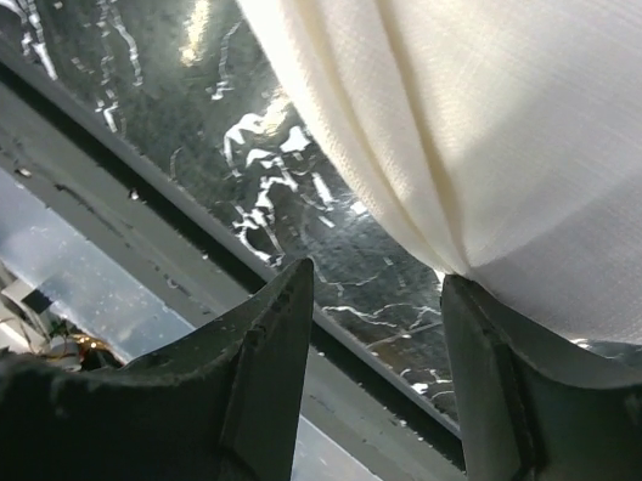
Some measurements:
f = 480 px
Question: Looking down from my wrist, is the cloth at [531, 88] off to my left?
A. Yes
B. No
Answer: B.

